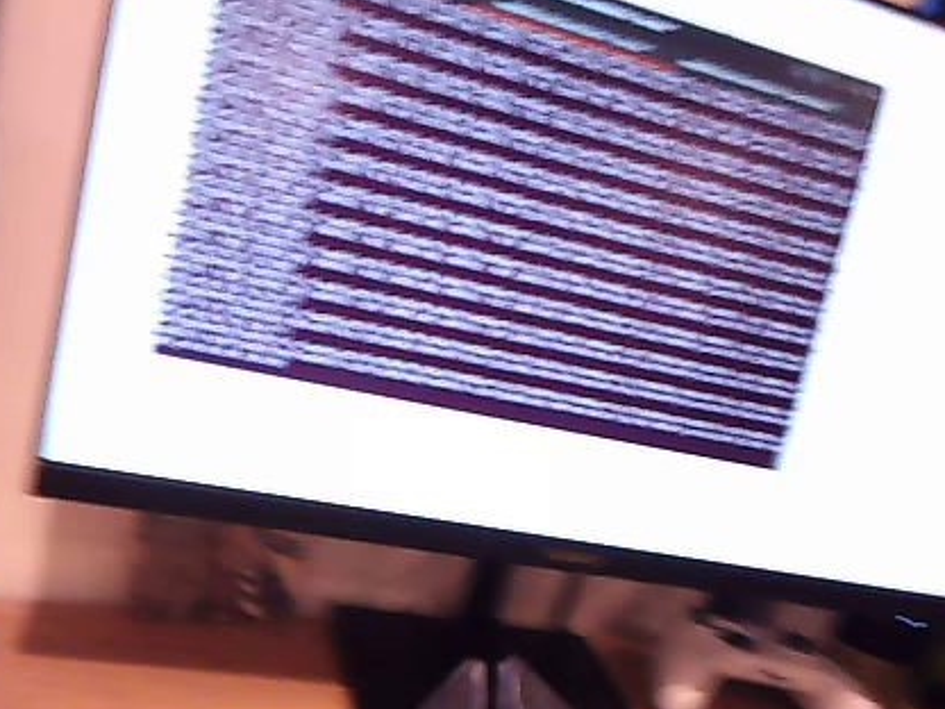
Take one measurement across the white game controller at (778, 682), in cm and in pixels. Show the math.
Actual span ≈ 14.3 cm
Edge pixels: (658, 660), (870, 699)
Span in the image = √((870 - 658)² + (699 - 660)²) = 216 px
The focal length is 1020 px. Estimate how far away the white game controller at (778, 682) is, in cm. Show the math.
Depth = focal length · actual span / span in the image = 1020 · 14.3 / 216 = 67.5 cm
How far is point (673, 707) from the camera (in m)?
0.647
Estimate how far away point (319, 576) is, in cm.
67.1
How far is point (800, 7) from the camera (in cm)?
51.8
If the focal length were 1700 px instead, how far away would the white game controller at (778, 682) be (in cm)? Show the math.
Depth = focal length · actual span / span in the image = 1700 · 14.3 / 216 = 112.5 cm
